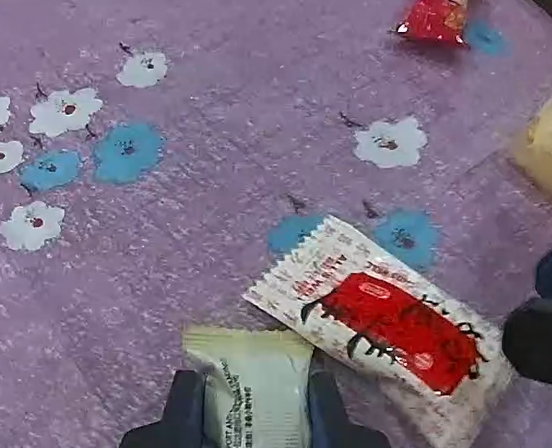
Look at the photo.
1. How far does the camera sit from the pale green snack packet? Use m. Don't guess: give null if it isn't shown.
0.106
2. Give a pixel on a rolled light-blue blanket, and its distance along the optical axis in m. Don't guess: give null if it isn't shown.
null
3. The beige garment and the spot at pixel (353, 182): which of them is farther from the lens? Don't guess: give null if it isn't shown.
null
